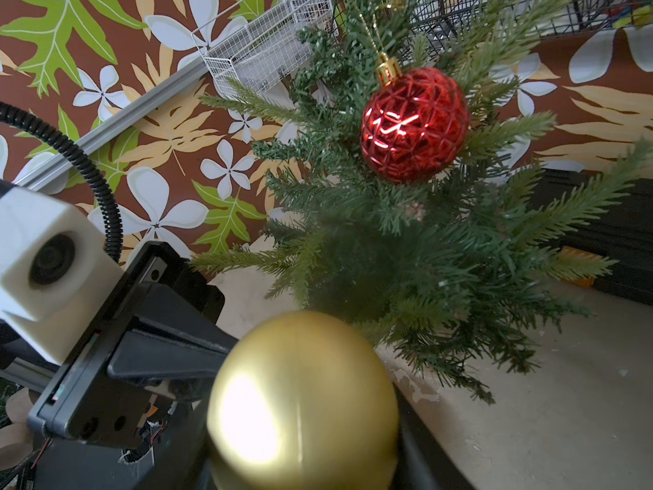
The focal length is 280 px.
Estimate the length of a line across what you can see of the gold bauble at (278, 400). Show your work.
True size ≈ 5.0 cm
Opposite edges: (210, 400), (396, 400)
Size in the image = 396 − 210 = 186 px
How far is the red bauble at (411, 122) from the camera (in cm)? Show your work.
True size ≈ 4.8 cm
Opposite edges: (386, 85), (443, 168)
Size in the image = √((443 − 386)² + (168 − 85)²) = 101 px
Depth = focal length × true size ÷ size in the image = 280 × 4.8 ÷ 101 = 13.3 cm
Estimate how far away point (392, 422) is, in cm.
7.1
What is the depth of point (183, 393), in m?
0.163
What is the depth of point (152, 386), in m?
0.142
